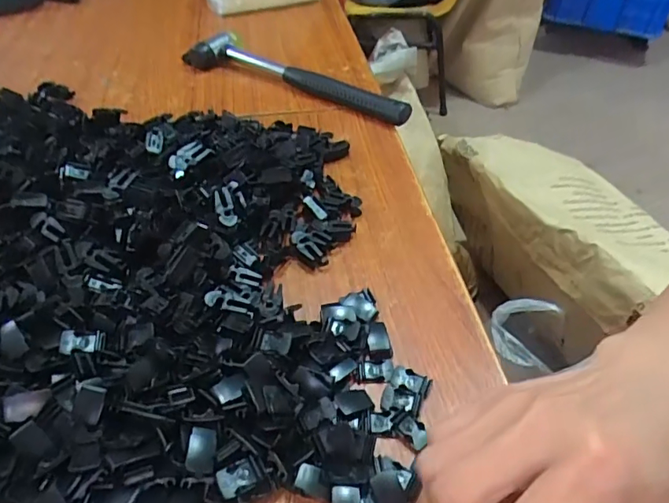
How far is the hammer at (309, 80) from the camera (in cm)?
50.4
